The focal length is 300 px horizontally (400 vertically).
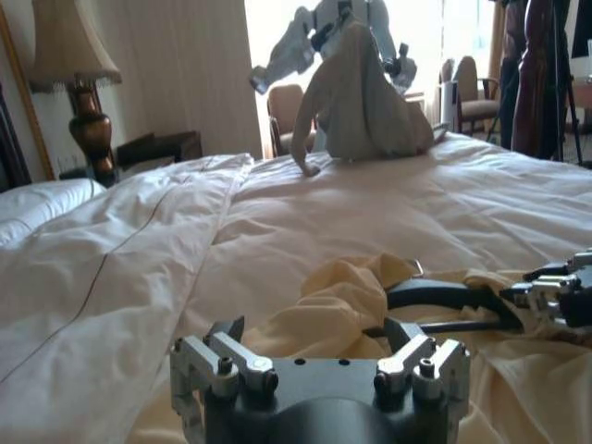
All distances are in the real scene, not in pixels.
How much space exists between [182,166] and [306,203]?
2.401 ft

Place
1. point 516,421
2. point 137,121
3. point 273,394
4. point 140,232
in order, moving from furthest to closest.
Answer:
point 137,121 > point 140,232 > point 516,421 > point 273,394

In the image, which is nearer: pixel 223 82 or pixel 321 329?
pixel 321 329

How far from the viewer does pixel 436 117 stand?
417.3 centimetres

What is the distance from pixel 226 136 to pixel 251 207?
2.439m

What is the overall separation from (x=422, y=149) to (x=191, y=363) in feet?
4.062

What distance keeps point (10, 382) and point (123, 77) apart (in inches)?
112.05

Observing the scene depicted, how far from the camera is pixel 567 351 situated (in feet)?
1.088

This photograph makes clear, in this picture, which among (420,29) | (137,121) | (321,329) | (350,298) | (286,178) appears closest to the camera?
(321,329)

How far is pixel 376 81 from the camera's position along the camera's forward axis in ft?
4.007

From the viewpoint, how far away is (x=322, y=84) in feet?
4.153

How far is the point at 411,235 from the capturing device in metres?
0.649

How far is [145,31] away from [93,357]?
3192 millimetres

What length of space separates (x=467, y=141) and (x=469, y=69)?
3078 millimetres

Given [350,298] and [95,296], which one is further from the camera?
[95,296]

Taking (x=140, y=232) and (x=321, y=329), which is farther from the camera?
(x=140, y=232)

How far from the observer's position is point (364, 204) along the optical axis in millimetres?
833

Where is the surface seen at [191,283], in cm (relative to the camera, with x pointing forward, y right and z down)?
(59.1, -21.6, 8.9)

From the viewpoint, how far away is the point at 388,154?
126.8 cm

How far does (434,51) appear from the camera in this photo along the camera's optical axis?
13.856 ft

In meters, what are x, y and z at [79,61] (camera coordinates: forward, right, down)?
(1.585, -1.185, -0.647)

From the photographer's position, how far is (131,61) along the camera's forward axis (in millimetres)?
2859

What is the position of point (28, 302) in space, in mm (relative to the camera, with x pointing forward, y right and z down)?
(537, -494, 107)
